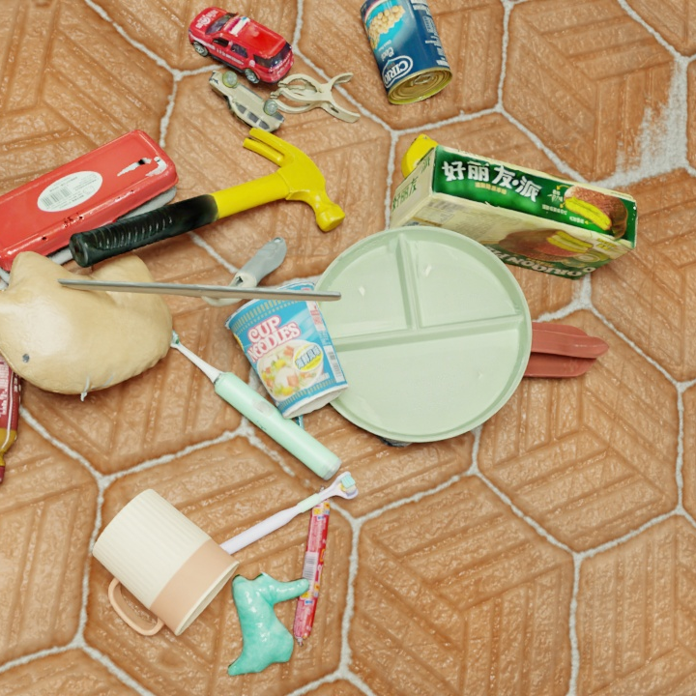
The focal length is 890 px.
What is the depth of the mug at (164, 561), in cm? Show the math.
Opposite edges: (113, 517), (209, 603)
True span ≈ 11.6 cm
Span in the image = √((209 − 113)² + (603 − 517)²) = 129 px
Distance = focal length × true span / span in the image = 890 × 11.6 / 129 = 80.0 cm
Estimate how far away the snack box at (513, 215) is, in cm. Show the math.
Opposite edges: (400, 183), (633, 248)
True span ≈ 26.1 cm
Span in the image = √((633 − 400)² + (248 − 183)²) = 242 px
Distance = focal length × true span / span in the image = 890 × 26.1 / 242 = 96.0 cm
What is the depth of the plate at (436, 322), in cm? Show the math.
Opposite edges: (423, 226), (423, 442)
True span ≈ 22.2 cm
Span in the image = 442 − 226 = 216 px
Distance = focal length × true span / span in the image = 890 × 22.2 / 216 = 91.5 cm
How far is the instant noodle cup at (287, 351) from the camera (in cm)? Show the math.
Opposite edges: (251, 300), (319, 408)
True span ≈ 12.4 cm
Span in the image = √((319 − 251)² + (408 − 300)²) = 128 px
Distance = focal length × true span / span in the image = 890 × 12.4 / 128 = 86.2 cm
